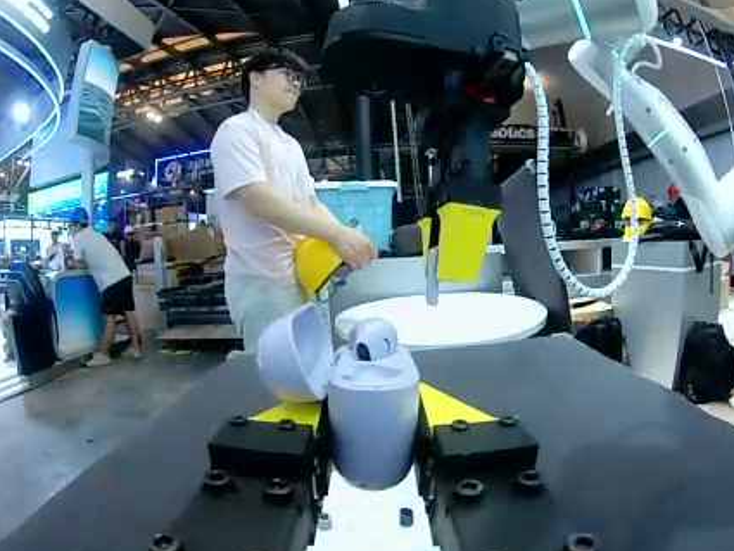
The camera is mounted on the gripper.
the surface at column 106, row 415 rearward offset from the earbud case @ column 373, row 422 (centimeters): 155
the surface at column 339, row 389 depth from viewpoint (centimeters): 9
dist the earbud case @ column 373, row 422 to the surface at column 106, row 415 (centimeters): 233
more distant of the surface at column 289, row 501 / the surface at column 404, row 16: surface at column 404, row 16
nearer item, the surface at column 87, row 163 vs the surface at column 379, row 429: surface at column 379, row 429
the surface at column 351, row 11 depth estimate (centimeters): 16
